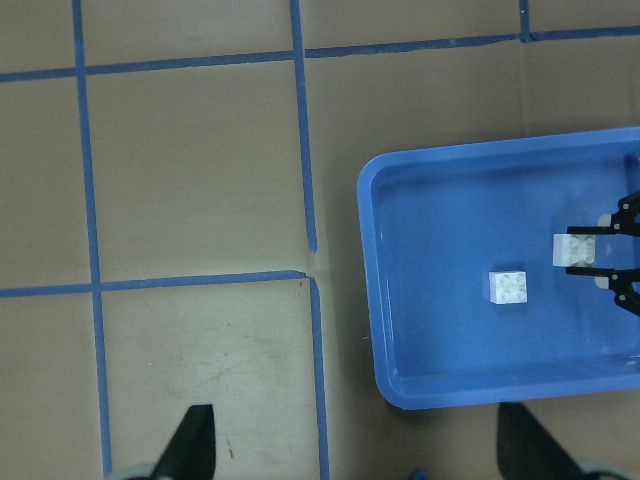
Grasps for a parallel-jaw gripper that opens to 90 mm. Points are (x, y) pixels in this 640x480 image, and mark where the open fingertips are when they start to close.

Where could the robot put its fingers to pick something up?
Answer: [[479, 288], [530, 285]]

